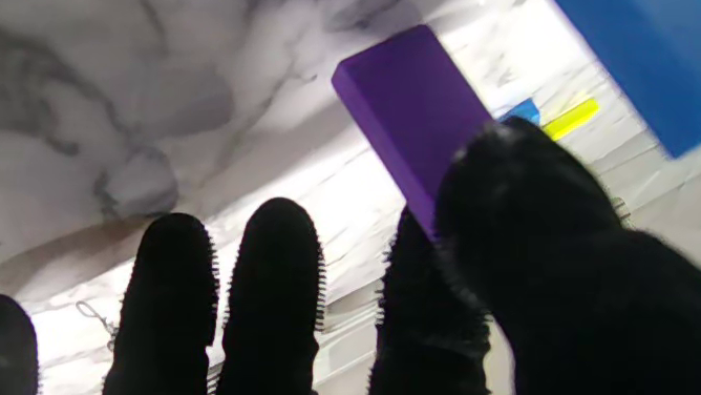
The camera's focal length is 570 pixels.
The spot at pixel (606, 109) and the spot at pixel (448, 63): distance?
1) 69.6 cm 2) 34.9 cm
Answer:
2)
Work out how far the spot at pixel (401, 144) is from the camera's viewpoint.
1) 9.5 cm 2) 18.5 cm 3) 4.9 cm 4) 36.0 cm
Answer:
1)
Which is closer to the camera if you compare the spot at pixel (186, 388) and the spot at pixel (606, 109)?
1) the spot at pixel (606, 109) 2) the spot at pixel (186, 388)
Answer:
2)
